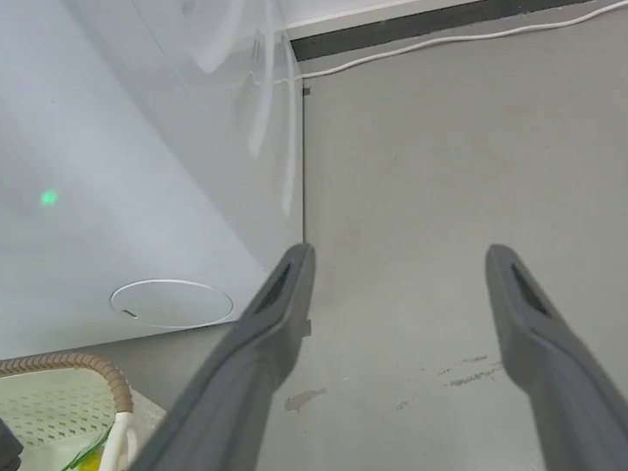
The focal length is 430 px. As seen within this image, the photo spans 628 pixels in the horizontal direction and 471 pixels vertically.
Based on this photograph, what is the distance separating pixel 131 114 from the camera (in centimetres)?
29.2

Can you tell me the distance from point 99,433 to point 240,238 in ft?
0.90

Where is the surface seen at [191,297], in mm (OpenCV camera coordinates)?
(-123, 64, 464)

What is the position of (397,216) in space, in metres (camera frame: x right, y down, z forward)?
(0.117, -0.029, 0.592)

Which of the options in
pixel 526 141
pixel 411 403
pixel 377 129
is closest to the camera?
pixel 411 403

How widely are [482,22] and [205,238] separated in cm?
68.5

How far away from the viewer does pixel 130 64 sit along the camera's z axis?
0.907ft

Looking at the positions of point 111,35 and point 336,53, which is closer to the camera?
point 111,35

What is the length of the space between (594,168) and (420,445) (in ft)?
1.46

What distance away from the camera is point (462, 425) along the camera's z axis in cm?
40.6

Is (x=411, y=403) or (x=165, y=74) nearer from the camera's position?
(x=165, y=74)

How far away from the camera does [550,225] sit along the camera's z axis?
515 millimetres

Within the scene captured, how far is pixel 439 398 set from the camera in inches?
16.96

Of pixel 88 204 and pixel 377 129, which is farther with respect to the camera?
pixel 377 129

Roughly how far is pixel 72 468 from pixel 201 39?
17.80 inches

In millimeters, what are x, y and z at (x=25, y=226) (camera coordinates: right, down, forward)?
(-220, -6, 371)

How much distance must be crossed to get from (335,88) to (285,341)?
0.76 meters

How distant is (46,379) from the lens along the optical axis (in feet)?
1.32

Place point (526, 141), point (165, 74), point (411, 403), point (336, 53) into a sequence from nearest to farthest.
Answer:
point (165, 74), point (411, 403), point (526, 141), point (336, 53)

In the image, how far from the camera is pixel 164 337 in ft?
1.83

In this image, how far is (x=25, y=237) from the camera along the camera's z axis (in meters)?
0.38

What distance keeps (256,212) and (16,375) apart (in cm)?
24.9

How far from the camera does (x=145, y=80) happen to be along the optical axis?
0.947ft
